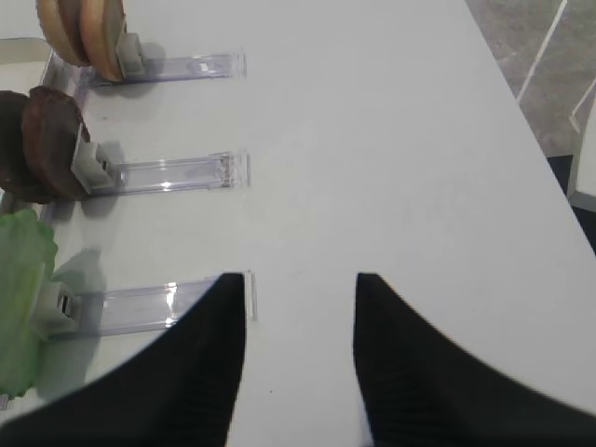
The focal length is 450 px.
Would the gripper have to move left or right to meet the lettuce seen at [28, 247]?
Left, that's it.
